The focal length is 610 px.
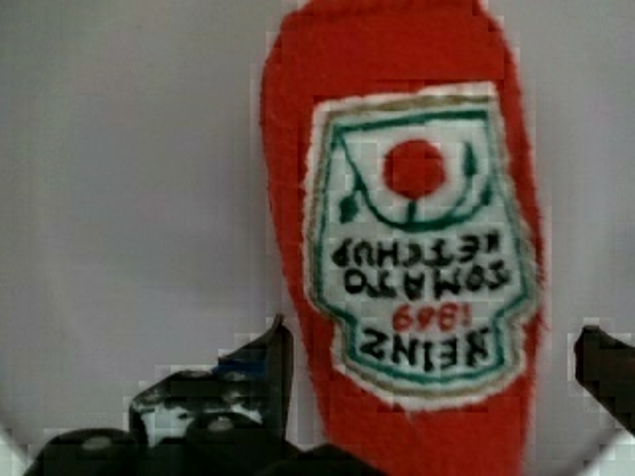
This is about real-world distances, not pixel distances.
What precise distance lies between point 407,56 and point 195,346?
4.37 inches

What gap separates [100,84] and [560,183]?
0.497ft

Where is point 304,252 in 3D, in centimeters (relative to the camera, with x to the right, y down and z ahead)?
(-0.3, 0.4, 16.4)

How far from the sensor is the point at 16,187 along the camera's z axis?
197 mm

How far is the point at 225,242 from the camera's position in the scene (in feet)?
0.65

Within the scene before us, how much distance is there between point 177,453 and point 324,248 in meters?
0.07

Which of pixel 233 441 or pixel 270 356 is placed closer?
pixel 233 441

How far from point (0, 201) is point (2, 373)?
5.5cm

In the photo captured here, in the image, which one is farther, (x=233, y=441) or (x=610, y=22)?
(x=610, y=22)

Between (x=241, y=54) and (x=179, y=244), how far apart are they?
0.211ft

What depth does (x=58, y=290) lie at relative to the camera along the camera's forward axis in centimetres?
19.8

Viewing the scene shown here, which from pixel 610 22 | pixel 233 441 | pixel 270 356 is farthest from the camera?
pixel 610 22

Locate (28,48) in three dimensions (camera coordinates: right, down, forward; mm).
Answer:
(-91, -60, 193)

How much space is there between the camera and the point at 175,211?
197 millimetres

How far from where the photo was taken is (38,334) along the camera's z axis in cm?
19.7

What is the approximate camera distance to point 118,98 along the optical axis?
19.7 centimetres

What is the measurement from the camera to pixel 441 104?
0.511 ft

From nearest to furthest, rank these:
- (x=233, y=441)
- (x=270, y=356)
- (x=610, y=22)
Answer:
(x=233, y=441)
(x=270, y=356)
(x=610, y=22)

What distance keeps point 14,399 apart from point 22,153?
0.08m

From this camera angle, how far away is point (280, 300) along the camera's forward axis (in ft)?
0.65

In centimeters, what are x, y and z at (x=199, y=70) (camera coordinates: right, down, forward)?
(-3.8, -5.4, 19.6)

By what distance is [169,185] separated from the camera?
0.20 meters

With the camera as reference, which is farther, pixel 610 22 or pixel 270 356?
pixel 610 22
